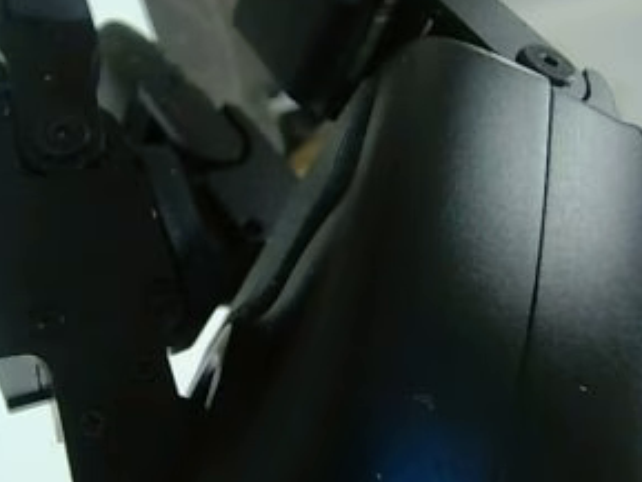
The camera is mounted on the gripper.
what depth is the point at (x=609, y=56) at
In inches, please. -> That's 137 inches.
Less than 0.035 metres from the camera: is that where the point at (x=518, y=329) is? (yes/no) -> No
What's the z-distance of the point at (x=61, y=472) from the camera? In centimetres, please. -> Roughly 34 centimetres from the viewpoint.
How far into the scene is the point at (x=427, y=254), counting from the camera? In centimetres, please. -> Around 6 centimetres.
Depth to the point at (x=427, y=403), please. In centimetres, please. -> About 6 centimetres.
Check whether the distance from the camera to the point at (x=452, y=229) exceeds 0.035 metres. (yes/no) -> Yes
